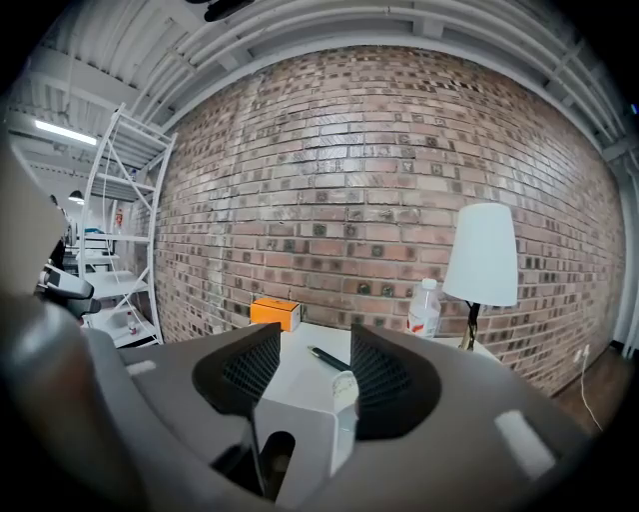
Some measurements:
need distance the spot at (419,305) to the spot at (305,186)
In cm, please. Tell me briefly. ~52.7 cm
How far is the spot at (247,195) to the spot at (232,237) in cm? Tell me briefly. ~20.3 cm
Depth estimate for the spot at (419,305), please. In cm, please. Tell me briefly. The spot at (419,305) sits about 29.0 cm away.
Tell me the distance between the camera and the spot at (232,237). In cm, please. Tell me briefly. I'd say 63.6 cm.
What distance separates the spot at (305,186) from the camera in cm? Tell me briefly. That's 54.5 cm.
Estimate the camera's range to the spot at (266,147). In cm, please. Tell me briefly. Roughly 59.4 cm from the viewpoint.
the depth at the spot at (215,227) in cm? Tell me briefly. 66.7 cm, roughly.
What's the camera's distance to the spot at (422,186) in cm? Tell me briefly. It's roughly 43.5 cm from the lens.
